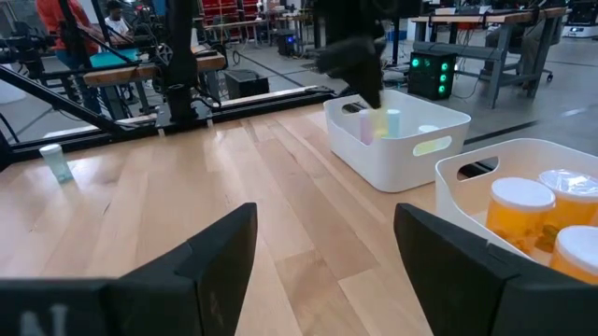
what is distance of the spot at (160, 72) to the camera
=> 64.4 centimeters
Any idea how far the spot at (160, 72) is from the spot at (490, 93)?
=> 284.6 centimeters
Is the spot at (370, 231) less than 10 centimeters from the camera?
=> nope
